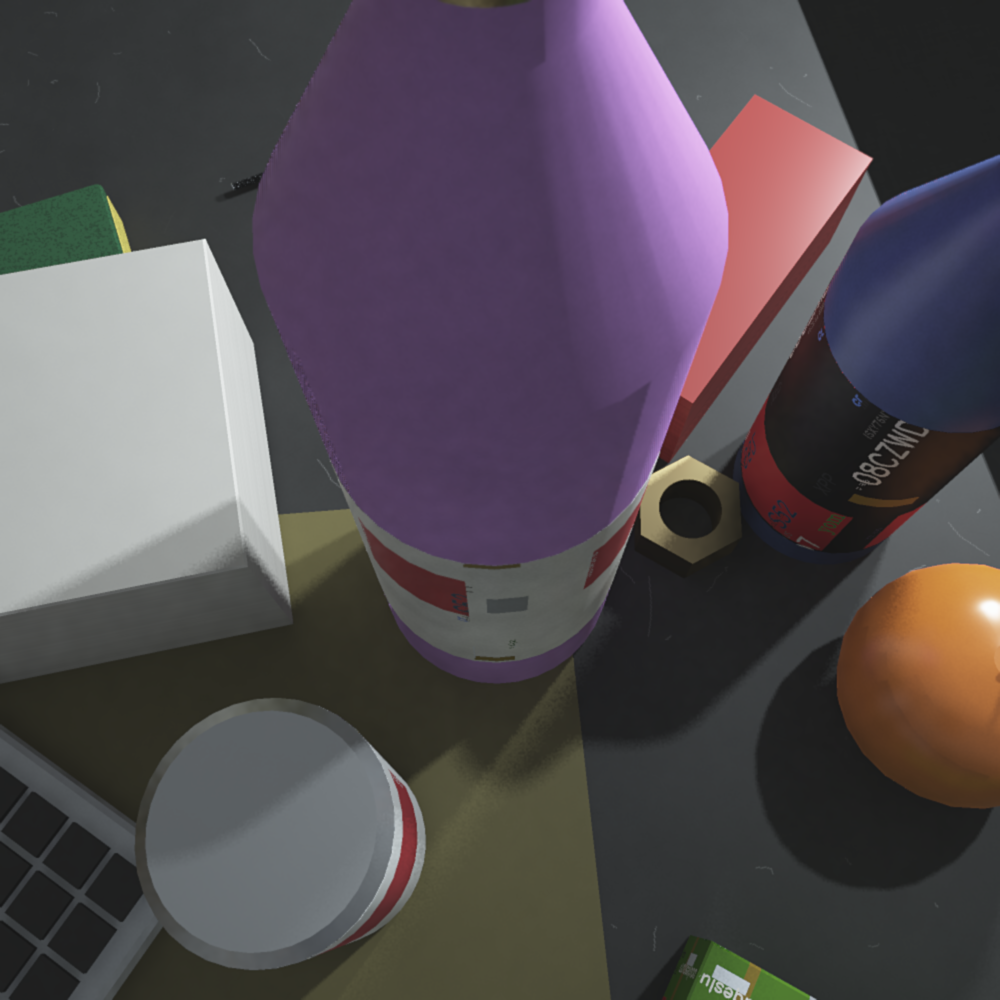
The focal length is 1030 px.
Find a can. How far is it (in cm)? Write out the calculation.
Pixel: (275, 836)
Edge pixels: (227, 708), (320, 953)
Apparent span = sqrt((320 - 227)^2 + (953 - 708)^2) = 262 px
Actual span ≈ 6.5 cm
Depth = focal length * actual span / apparent span = 1030 * 6.5 / 262 = 25.6 cm
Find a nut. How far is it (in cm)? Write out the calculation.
Pixel: (705, 494)
Edge pixels: (663, 566), (715, 471)
Apparent span = sqrt((715 - 663)^2 + (566 - 471)^2) = 108 px
Actual span ≈ 4.2 cm
Depth = focal length * actual span / apparent span = 1030 * 4.2 / 108 = 40.1 cm
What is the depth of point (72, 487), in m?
0.337
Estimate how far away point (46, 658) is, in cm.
37.5
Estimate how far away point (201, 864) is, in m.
0.255
